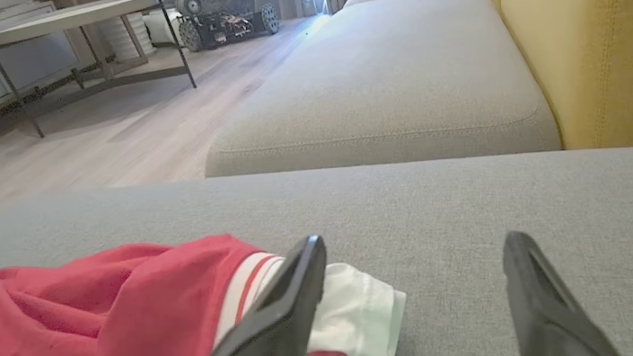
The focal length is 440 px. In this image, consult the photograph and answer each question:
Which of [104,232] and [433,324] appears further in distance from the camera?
[104,232]

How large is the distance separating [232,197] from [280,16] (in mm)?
3598

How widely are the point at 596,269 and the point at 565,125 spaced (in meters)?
0.409

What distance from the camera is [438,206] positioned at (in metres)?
0.368

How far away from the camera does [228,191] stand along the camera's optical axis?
51.2cm

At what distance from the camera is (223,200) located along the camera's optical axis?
0.488 m

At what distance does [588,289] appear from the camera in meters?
0.245

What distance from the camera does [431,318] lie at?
26.2 cm

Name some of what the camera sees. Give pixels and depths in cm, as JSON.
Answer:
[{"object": "low table", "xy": [76, 24], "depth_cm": 218.4}]

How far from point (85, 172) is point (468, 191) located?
1.694 metres

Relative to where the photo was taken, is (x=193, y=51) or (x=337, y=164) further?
(x=193, y=51)

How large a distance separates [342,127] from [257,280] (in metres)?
0.469

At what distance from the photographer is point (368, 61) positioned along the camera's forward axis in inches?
34.75

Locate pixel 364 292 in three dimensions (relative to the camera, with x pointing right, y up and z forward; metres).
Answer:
(0.024, -0.057, 0.217)

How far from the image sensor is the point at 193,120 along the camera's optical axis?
2.035 metres

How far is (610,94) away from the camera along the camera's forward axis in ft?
1.635

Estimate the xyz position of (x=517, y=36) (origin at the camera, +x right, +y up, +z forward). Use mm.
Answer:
(460, 330, 973)

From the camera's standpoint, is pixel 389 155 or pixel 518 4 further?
pixel 518 4
